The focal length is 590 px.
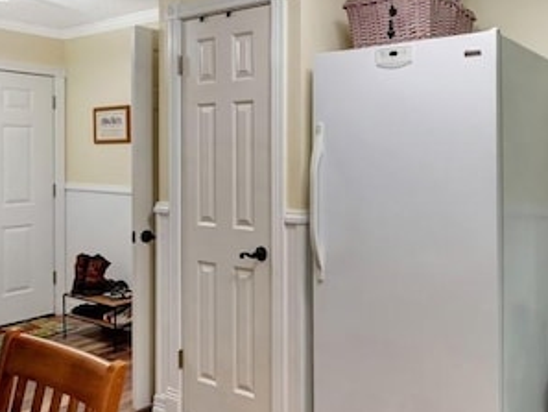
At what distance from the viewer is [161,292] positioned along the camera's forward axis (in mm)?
3078

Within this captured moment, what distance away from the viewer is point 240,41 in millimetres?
2712

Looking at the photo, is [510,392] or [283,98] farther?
[283,98]

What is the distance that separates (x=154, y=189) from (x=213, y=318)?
0.78 meters

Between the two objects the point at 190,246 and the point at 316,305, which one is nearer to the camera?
the point at 316,305

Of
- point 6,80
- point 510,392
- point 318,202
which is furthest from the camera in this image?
point 6,80

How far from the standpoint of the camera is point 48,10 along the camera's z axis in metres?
4.52

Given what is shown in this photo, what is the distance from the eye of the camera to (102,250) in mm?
4932

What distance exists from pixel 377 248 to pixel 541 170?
730mm

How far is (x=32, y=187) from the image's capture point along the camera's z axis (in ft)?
16.7

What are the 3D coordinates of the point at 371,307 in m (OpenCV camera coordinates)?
(0.37, 0.38, 2.19)

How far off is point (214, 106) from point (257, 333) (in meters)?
1.06

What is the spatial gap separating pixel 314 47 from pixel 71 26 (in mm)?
3128

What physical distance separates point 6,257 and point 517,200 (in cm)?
420

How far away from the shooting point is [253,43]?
2648mm

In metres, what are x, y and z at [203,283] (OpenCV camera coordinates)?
(-0.32, 0.37, 2.89)

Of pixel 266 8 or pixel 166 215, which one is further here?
pixel 166 215

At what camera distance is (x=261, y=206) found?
262 cm

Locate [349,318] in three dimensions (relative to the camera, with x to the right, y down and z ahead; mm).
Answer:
(299, 439, 2264)

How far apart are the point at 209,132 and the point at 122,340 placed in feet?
7.03

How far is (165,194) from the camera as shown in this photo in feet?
10.2

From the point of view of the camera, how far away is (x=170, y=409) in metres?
3.04

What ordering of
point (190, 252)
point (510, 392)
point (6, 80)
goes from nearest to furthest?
point (510, 392) → point (190, 252) → point (6, 80)
